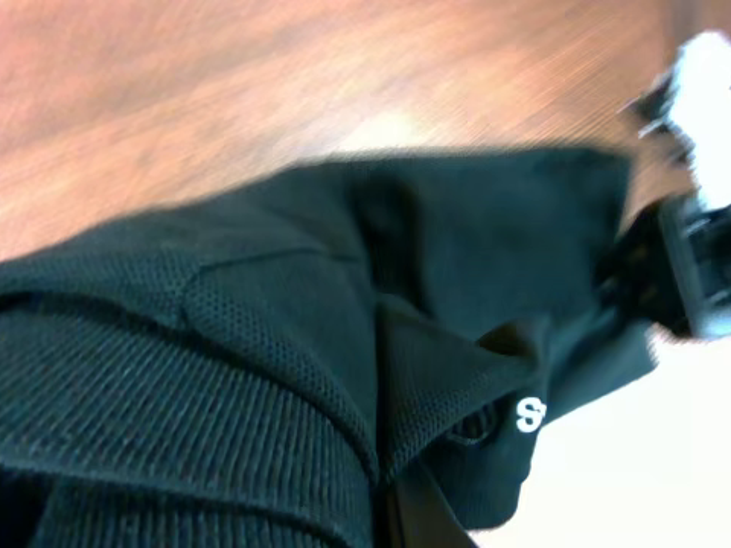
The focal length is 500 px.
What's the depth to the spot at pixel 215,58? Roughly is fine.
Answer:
231 mm
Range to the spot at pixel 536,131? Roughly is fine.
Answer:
324 mm
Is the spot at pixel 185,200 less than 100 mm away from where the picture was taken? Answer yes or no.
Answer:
no
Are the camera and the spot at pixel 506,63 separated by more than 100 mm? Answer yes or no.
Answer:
yes
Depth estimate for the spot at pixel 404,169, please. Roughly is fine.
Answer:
267 mm
